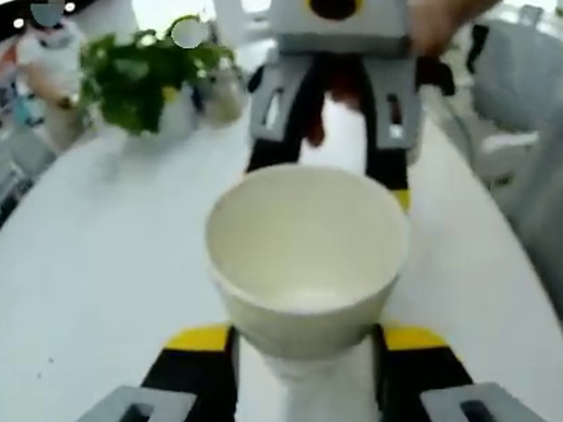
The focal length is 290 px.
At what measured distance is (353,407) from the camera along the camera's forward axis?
194 millimetres

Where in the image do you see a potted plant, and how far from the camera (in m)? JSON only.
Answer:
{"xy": [146, 77], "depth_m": 0.499}

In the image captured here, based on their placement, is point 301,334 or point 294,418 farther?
point 294,418

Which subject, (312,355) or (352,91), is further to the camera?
(352,91)

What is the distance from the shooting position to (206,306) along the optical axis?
0.986 feet

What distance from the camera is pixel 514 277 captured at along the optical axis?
0.231 m

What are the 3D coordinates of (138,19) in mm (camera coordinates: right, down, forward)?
(-2801, -3586, 4250)

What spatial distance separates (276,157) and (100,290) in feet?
1.129

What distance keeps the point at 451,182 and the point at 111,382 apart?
49.3 cm

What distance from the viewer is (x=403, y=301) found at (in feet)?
0.838

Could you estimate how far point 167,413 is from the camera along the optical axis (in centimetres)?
5.4

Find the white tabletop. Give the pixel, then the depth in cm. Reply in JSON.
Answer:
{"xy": [102, 273], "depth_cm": 37.1}

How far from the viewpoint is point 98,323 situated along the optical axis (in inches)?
11.96

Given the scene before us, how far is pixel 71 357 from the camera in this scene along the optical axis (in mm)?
266

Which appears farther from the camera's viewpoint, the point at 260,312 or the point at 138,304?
the point at 138,304

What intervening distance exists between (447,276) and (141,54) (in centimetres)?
63.2

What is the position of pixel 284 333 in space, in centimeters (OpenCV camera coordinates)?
(0.1, 3.7, 8.3)

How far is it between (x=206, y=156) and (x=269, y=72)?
1.368ft

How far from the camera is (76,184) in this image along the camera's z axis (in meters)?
0.641
